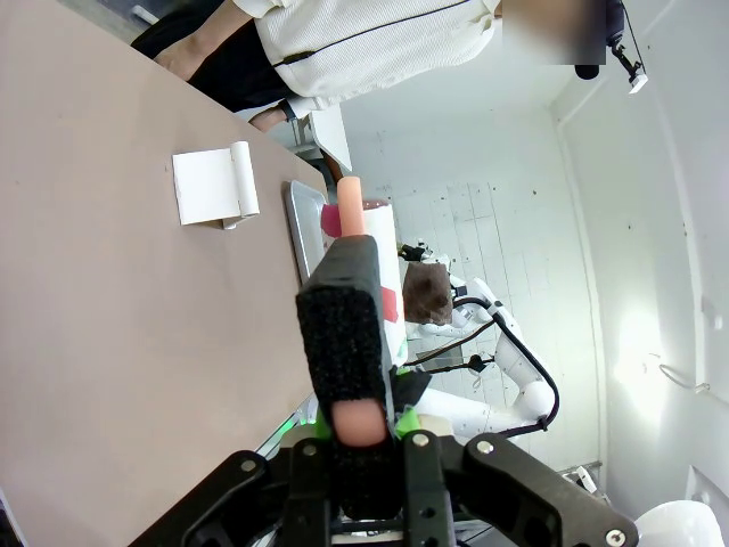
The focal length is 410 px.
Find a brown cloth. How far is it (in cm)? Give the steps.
Location: (426, 287)
Endpoints: (427, 264), (427, 323)
Apparent size = 323 - 264 = 59 px
Real size ≈ 14.3 cm
Distance = focal length × real size / apparent size = 410 × 14.3 / 59 = 99.4 cm
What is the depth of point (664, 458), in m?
2.394
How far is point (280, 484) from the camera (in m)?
0.098
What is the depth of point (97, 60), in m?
0.352
